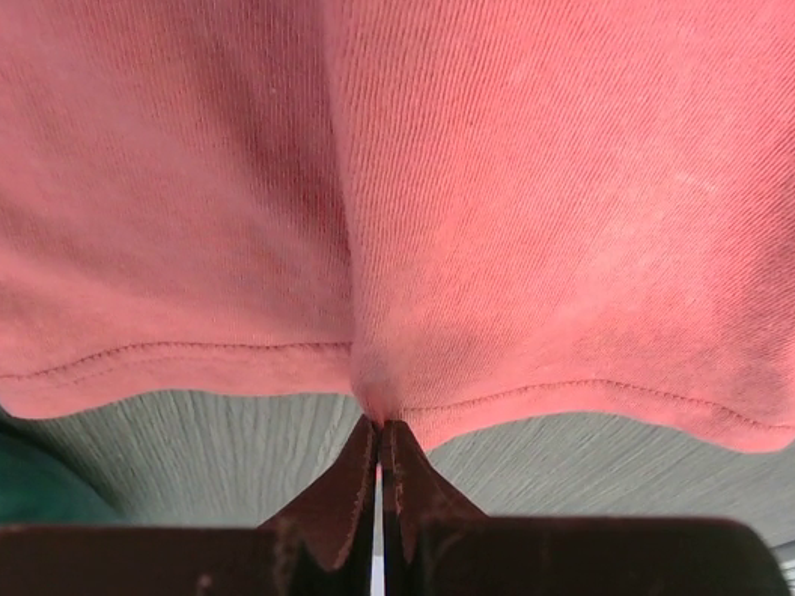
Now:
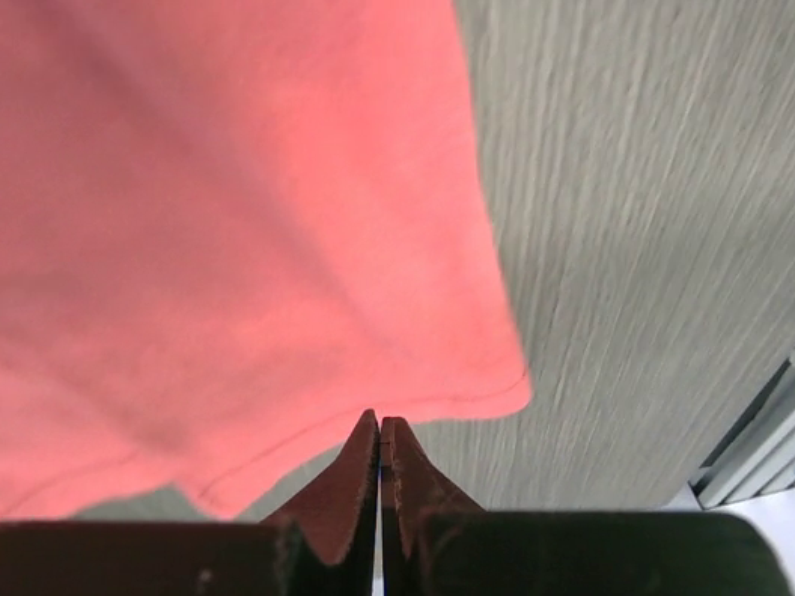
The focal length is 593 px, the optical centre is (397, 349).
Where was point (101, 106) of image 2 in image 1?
out of view
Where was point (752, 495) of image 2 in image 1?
hidden
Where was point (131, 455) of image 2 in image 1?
[269, 344]
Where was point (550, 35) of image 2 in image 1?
out of view
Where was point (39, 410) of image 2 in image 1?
[202, 237]
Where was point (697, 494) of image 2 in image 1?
hidden
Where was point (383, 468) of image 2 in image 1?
on the gripper
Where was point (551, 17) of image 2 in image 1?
out of view
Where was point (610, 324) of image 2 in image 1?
out of view
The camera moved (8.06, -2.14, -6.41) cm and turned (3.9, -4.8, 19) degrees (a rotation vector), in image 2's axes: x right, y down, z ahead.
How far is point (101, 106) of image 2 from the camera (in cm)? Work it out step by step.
Same point in image 1: out of view, so can't triangulate
Depth by eye ≈ 11.6 cm
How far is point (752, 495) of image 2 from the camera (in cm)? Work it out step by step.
Same point in image 1: hidden, so can't triangulate
Depth by eye ≈ 45.8 cm
